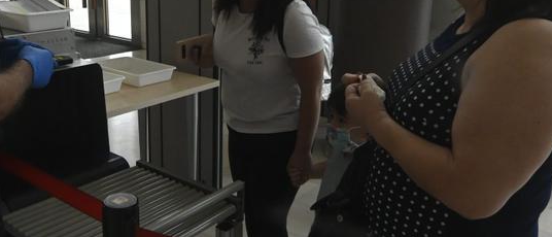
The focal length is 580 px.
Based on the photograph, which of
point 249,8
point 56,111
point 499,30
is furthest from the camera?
point 249,8

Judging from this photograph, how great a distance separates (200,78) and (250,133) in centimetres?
72

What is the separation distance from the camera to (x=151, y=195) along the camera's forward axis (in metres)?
1.78

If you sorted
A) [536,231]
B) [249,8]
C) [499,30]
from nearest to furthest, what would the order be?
1. [499,30]
2. [536,231]
3. [249,8]

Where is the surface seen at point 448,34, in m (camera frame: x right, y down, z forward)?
(0.35, -0.18, 1.24)

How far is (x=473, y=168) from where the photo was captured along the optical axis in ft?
3.16

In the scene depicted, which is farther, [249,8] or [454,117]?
[249,8]

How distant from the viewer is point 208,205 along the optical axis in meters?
1.63

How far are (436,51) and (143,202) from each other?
38.3 inches

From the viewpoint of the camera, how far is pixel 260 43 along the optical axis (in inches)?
74.8

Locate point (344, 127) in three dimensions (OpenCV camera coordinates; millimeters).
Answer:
(162, 19, 1476)

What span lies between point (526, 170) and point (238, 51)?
1.14 meters

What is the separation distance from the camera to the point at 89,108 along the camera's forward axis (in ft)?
5.70

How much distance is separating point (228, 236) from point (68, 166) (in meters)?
0.54

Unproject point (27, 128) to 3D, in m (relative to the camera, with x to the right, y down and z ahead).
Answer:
(-0.71, 0.03, 1.58)

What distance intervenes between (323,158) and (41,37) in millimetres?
2174

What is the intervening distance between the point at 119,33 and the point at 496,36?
6.92m

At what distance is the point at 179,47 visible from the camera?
2.26 m

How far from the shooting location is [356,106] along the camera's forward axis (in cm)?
117

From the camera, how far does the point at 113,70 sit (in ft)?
8.23

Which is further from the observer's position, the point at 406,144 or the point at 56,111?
the point at 56,111

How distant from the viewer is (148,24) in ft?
9.41

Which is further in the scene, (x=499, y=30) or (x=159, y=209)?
(x=159, y=209)
